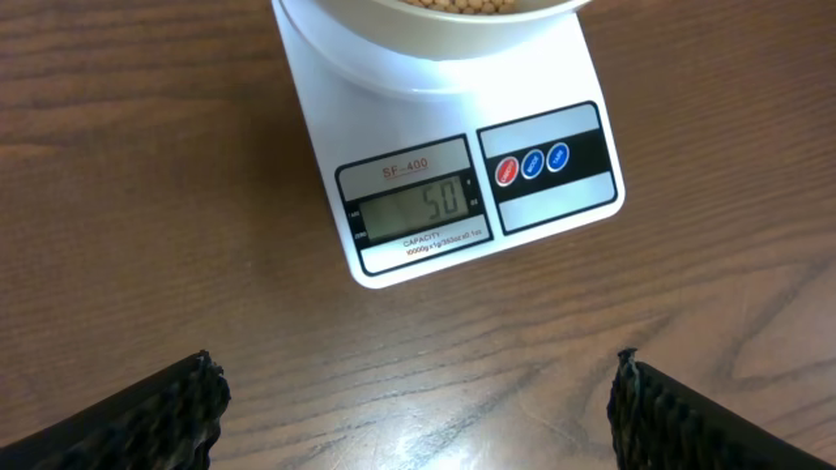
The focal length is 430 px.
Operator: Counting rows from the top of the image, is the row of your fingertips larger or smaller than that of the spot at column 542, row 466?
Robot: smaller
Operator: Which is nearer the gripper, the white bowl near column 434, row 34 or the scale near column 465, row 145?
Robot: the white bowl
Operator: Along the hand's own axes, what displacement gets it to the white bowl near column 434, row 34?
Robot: right: 0.005 m, up: 0.070 m, forward: 0.085 m
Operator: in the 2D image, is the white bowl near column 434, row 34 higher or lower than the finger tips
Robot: higher
